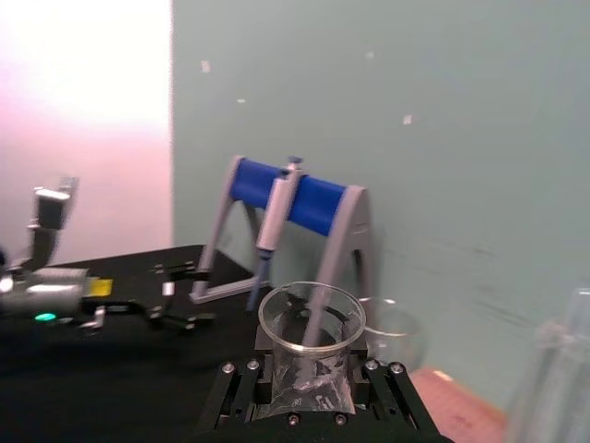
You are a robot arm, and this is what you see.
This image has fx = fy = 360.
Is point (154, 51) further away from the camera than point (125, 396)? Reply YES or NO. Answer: YES.
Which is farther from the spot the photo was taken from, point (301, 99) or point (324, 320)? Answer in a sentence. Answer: As for point (301, 99) and point (324, 320), the farther away is point (301, 99).
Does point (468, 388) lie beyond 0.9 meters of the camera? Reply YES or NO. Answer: NO.
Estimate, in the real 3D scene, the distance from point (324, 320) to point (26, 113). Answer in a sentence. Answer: The 3D distance between point (324, 320) and point (26, 113) comes to 1.031 meters.
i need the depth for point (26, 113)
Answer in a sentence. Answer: The photo places point (26, 113) at a depth of 0.885 meters.
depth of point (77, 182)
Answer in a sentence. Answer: Point (77, 182) appears at a camera distance of 0.992 meters.
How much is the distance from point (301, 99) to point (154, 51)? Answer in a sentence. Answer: The estimated distance from point (154, 51) to point (301, 99) is 0.594 meters.
